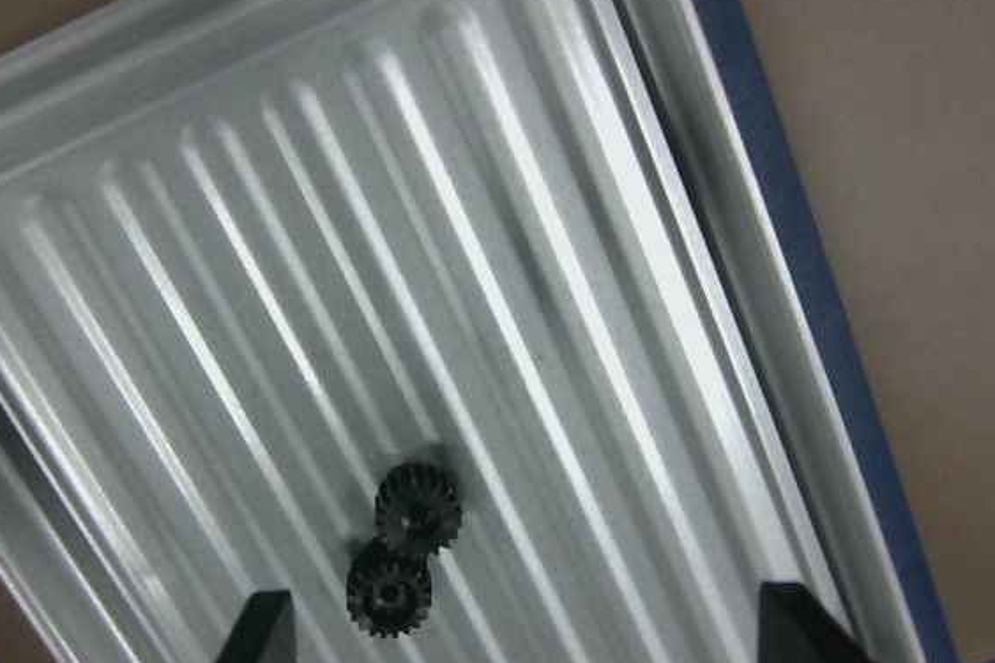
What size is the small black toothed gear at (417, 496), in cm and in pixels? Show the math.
Actual size ≈ 2.3 cm
Opposite edges: (417, 462), (417, 557)
Size in the image = 557 - 462 = 95 px
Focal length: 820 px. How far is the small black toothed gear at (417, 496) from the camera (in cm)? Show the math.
Depth = focal length × actual size / size in the image = 820 × 2.3 / 95 = 19.9 cm
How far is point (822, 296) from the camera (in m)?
0.21
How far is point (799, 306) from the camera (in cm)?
20.4
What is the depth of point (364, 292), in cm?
19.6
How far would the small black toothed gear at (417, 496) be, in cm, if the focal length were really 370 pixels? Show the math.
Depth = focal length × actual size / size in the image = 370 × 2.3 / 95 = 9.0 cm
